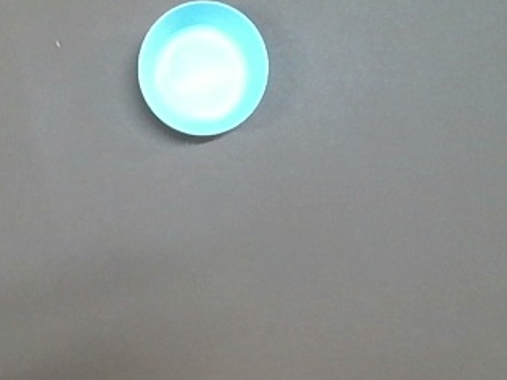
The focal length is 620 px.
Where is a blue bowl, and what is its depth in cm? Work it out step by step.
Location: (204, 62)
Endpoints: (203, 0), (203, 135)
Span in pixels = 135 - 0 = 135 px
Actual span ~ 12.2 cm
Depth = focal length * actual span / span in pixels = 620 * 12.2 / 135 = 56.0 cm
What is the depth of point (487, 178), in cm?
61.8
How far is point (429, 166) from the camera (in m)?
0.616
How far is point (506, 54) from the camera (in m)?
0.599
